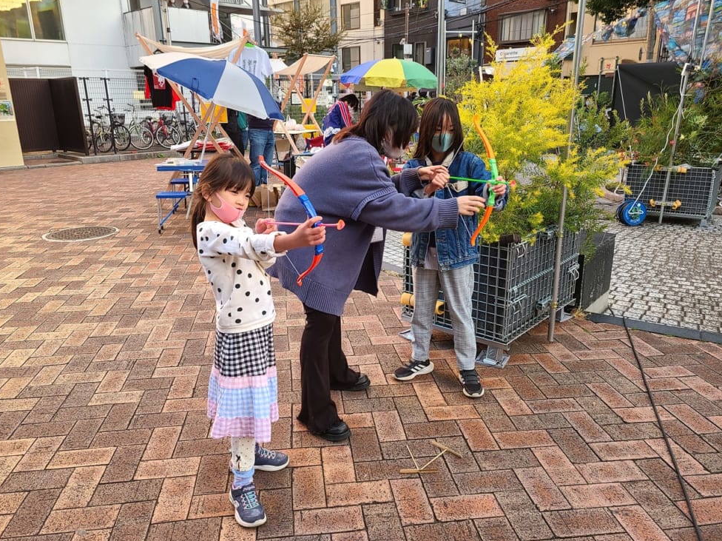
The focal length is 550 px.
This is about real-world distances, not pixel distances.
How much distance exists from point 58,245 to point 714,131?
8.63 metres

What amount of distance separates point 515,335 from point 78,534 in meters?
2.62

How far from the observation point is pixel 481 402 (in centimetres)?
312

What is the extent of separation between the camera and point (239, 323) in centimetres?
212

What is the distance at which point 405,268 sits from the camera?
3.92 meters

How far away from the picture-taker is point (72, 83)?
1467cm

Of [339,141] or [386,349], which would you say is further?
[386,349]

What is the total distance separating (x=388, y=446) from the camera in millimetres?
2716

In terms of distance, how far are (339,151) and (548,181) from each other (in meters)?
1.79

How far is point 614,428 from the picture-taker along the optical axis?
2.85 metres

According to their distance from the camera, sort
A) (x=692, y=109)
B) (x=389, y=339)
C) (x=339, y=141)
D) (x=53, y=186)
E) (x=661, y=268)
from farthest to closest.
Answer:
1. (x=53, y=186)
2. (x=692, y=109)
3. (x=661, y=268)
4. (x=389, y=339)
5. (x=339, y=141)

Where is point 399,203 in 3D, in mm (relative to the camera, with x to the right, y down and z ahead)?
(169, -292, 2386)

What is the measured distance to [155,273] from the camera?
534 cm

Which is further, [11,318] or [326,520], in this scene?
[11,318]

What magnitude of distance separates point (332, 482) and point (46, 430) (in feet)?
5.11

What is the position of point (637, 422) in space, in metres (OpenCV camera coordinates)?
(1.46, 0.80, 2.90)

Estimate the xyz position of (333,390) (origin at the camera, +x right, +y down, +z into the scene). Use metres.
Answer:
(-0.16, 0.71, 3.24)

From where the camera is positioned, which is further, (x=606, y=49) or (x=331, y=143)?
(x=606, y=49)

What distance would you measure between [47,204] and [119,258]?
393 centimetres

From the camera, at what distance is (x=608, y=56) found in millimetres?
26625

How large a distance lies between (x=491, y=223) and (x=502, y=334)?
0.71 m

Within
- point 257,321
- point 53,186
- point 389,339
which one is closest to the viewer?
point 257,321

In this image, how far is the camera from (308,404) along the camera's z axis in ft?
9.05
